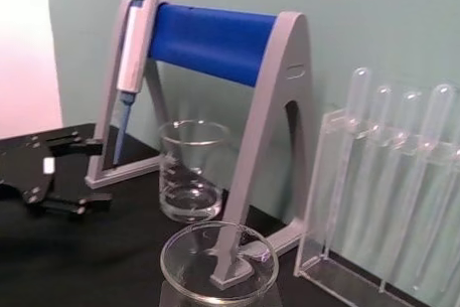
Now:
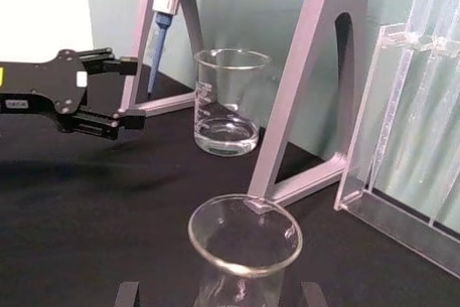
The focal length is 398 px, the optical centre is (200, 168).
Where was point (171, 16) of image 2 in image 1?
[135, 94]
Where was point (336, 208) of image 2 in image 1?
[296, 275]
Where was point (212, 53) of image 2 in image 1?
[175, 125]
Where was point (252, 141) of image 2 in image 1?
[215, 206]
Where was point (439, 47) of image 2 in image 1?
[374, 134]
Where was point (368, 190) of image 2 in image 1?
[325, 256]
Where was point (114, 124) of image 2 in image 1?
[80, 210]
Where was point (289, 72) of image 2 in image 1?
[244, 155]
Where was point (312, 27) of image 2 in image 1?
[263, 116]
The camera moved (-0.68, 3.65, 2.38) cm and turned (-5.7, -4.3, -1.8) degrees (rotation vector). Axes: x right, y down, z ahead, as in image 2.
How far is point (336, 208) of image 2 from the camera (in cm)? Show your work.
In image 1: (296, 275)
Lens distortion: small
Corrected for the turn = (296, 275) rotated by (5.7, 4.3, 1.8) degrees = (323, 239)
Disparity in y = 239 − 208 = 31 px
Pixels from centre = 239 − 168 = 71 px
Depth = (focal length × move down − pixels from centre × move ahead) ÷ disparity = (398 × 3.65 − 71 × 2.38) ÷ 31 = (1452.7 − 168.98) ÷ 31 = 1283.72 ÷ 31 = 41.4 cm
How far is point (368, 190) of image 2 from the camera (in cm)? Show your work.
In image 1: (325, 256)
Lens distortion: small
Corrected for the turn = (325, 256) rotated by (5.7, 4.3, 1.8) degrees = (354, 221)
Disparity in y = 221 − 190 = 31 px
Pixels from centre = 221 − 168 = 53 px
Depth = (focal length × move down − pixels from centre × move ahead) ÷ disparity = (398 × 3.65 − 53 × 2.38) ÷ 31 = (1452.7 − 126.14) ÷ 31 = 1326.56 ÷ 31 = 42.8 cm
